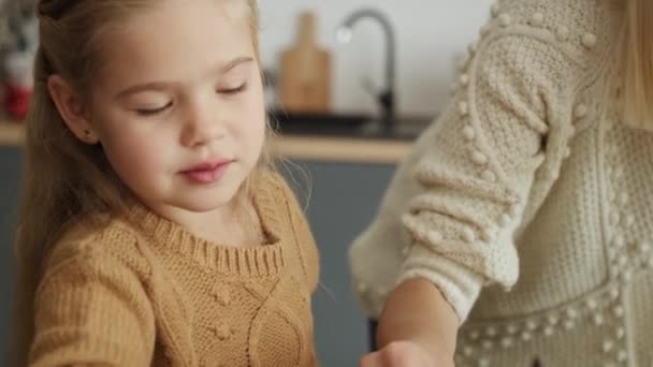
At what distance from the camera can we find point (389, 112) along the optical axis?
8.80 ft

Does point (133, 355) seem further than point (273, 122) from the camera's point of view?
No

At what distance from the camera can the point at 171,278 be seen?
783 millimetres

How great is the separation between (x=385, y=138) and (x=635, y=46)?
1.57 meters

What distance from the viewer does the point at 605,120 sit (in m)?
0.96

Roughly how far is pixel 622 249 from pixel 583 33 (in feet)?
0.73

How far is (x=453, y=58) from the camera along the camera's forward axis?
110 inches

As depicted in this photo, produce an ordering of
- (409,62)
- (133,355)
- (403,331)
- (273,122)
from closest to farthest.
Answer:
(133,355), (403,331), (273,122), (409,62)

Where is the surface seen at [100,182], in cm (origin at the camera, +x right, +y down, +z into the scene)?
(-19, 0, 81)

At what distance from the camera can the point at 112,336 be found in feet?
2.29

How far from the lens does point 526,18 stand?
943mm

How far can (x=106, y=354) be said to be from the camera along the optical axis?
0.69 m

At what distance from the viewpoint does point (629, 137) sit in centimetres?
97

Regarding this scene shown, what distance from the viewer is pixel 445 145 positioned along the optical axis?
3.15 feet

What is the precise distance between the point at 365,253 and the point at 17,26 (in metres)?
1.74

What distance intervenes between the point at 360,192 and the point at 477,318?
4.63ft

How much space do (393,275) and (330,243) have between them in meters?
1.37

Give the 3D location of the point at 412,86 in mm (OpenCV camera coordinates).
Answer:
(260, -293, 2875)

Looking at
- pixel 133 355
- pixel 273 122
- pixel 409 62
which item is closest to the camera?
pixel 133 355

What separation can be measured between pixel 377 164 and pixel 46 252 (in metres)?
1.69

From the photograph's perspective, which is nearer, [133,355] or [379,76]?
[133,355]

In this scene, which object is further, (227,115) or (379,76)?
(379,76)

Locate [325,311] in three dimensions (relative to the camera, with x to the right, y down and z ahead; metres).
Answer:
(0.00, 0.34, 2.54)
